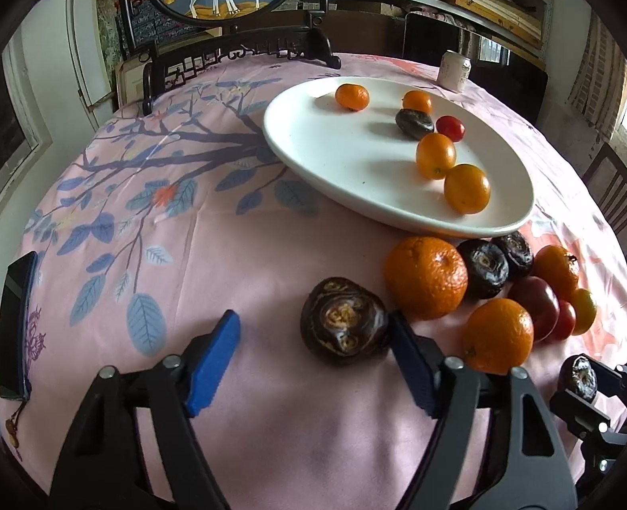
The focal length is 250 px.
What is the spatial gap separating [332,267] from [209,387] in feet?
0.30

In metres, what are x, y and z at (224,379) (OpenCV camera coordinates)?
(-0.043, 0.061, 0.102)

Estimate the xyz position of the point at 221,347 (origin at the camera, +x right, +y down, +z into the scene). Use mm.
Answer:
(-38, 38, 91)

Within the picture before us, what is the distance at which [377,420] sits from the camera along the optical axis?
0.306 feet

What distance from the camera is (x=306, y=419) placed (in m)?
0.09

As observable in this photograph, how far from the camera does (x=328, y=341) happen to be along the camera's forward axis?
0.10 meters

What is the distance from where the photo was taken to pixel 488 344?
8.6cm

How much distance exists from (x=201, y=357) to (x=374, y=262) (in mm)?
104

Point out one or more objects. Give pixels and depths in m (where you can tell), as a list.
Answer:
- phone (14,327)
- pink flowered tablecloth (192,234): 0.149 m
- white oval plate (352,171): 0.177 m

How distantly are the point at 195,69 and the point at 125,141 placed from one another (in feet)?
0.71

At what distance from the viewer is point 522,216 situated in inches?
4.89

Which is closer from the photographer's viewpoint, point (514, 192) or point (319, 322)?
point (319, 322)

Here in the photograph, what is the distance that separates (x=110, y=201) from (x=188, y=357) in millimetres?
201

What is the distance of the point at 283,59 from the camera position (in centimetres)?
42.4

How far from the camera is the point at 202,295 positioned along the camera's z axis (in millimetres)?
126

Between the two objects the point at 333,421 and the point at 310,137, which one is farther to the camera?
the point at 310,137

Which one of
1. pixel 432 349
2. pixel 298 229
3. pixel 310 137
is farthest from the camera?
pixel 310 137

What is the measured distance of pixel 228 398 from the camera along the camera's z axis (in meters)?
0.10
